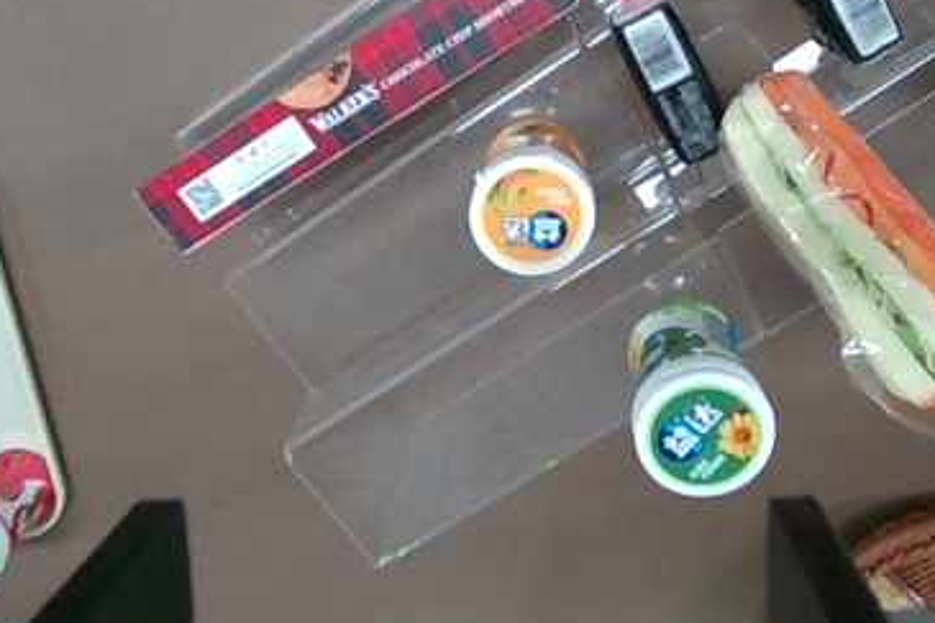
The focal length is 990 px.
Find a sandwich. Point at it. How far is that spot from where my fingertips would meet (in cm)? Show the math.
Where the fingertips would meet: pixel (487, 507), depth ≈ 15.5 cm
Sandwich: pixel (910, 308), depth ≈ 36.6 cm
Ahead = object depth - fingertip depth = 36.6 - 15.5 = 21.1 cm
Right of the fingertips ≈ 14.4 cm
Down from the fingertips ≈ -0.1 cm
Straight-line distance = √(ahead² + right² + down²) = √(21.1² + 14.4² + (-0.1)²) = 25.5 cm
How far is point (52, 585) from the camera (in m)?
0.684
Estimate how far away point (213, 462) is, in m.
0.657
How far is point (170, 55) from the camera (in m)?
0.590
